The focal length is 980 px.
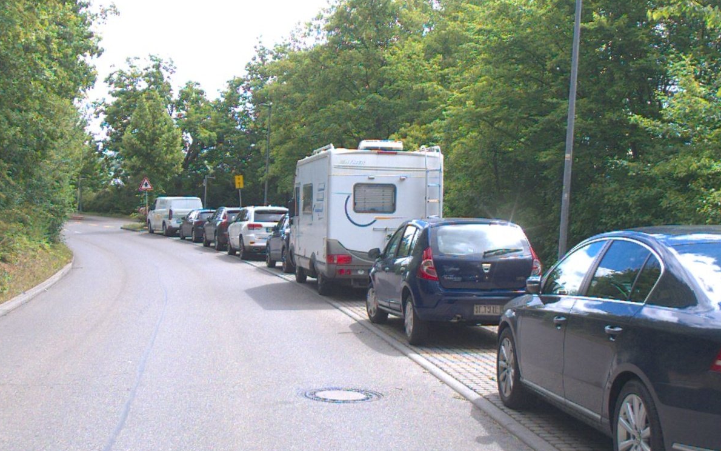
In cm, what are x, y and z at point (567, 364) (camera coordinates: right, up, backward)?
(141, -90, -682)

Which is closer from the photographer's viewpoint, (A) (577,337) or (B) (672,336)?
(B) (672,336)

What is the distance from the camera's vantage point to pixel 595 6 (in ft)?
62.7

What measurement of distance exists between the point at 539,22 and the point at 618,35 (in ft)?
10.6

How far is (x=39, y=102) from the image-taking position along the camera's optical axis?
19.7 meters

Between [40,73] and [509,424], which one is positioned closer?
[509,424]

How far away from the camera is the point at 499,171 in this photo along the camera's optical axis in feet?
83.6

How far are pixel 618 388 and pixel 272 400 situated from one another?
342 cm

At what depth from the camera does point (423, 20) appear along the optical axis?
152ft

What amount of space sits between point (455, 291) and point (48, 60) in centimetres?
1025

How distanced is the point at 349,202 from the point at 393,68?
941 inches

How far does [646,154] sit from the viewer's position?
1846 cm

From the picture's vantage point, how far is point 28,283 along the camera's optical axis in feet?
67.7

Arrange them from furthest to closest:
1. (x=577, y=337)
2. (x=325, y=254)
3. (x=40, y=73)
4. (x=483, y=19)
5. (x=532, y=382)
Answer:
1. (x=483, y=19)
2. (x=325, y=254)
3. (x=40, y=73)
4. (x=532, y=382)
5. (x=577, y=337)

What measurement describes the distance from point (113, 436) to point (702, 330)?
13.3 ft

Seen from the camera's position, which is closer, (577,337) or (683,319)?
(683,319)

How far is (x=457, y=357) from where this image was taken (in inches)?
433

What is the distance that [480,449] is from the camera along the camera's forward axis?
685cm

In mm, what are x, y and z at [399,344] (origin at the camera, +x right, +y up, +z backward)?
(484, -1416, -12322)

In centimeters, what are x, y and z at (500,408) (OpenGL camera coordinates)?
(115, -143, -815)

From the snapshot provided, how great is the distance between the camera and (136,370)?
10.0 meters

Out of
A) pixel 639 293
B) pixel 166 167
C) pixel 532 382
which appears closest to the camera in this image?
pixel 639 293

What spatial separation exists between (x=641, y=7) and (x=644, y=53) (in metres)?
1.31
